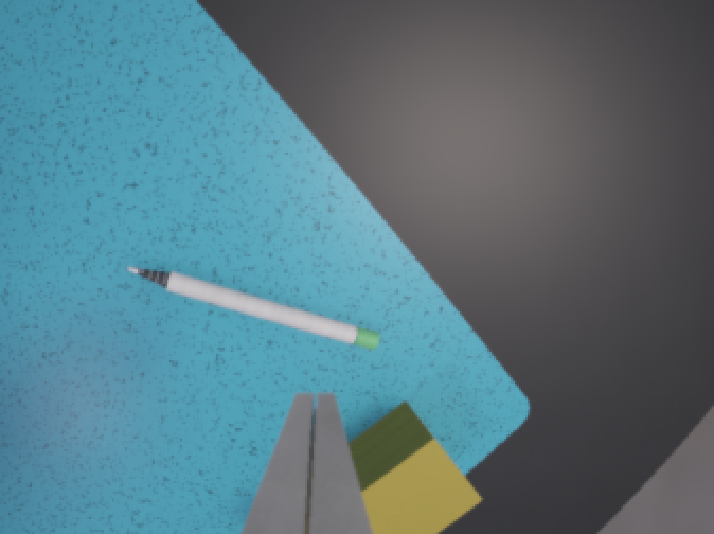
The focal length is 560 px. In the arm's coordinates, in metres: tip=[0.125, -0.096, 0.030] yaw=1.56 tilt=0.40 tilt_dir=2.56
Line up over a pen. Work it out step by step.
Pen: at (261, 308)
Going straight down, the gripper lands at: (274, 295)
Gap right in the picture ≈ -0.006 m
Gap up in the picture ≈ -0.004 m
Picture right, in the arm's axes = (cos(yaw), sin(yaw)) = (cos(1.56), sin(1.56)) = (0.011, 1.000)
Picture up, in the arm's axes = (-sin(yaw), cos(yaw)) = (-1.000, 0.011)
Move = gap right * picture right + gap up * picture up = -0.006 * (0.011, 1.000) + (-0.004) * (-1.000, 0.011) = (0.004, -0.006) m
Goal = tip + move = (0.125, -0.096) + (0.004, -0.006) = (0.129, -0.102) m
Distance to move = sqrt(0.004^2 + (-0.006)^2) = 0.007 m
Lined up before moving (within 0.02 m)? 0.007 < 0.02, so yes
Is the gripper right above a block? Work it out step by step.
Block: at (407, 484)
Going straight down, the gripper lands at: (274, 295)
Gap right in the picture ≈ 0.055 m
Gap up in the picture ≈ -0.086 m
Picture right, in the arm's axes = (cos(yaw), sin(yaw)) = (cos(1.56), sin(1.56)) = (0.011, 1.000)
Picture up, in the arm's axes = (-sin(yaw), cos(yaw)) = (-1.000, 0.011)
Move = gap right * picture right + gap up * picture up = 0.055 * (0.011, 1.000) + (-0.086) * (-1.000, 0.011) = (0.087, 0.054) m
Goal = tip + move = (0.125, -0.096) + (0.087, 0.054) = (0.212, -0.042) m
Distance to move = sqrt(0.087^2 + 0.054^2) = 0.102 m
Lined up (within 0.02 m)? 0.102 >= 0.02, so no
